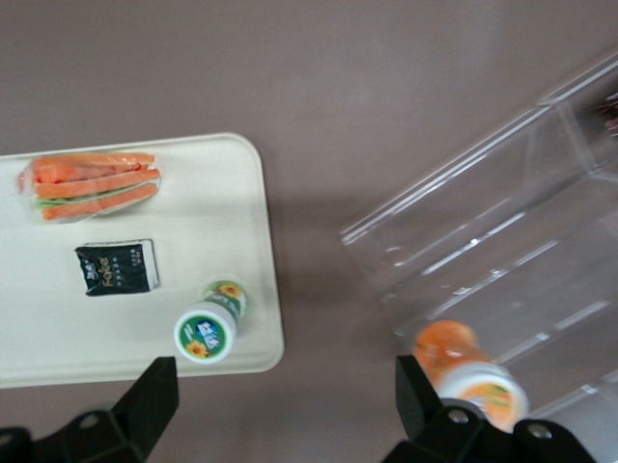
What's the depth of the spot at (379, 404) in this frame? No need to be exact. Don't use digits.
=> four hundred forty-four millimetres
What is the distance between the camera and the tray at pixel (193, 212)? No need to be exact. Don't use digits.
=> three hundred ninety-nine millimetres
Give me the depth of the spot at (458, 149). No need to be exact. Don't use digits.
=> three hundred seventy-six millimetres
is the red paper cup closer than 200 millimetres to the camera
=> red paper cup not found
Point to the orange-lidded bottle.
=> (473, 377)
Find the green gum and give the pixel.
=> (208, 328)
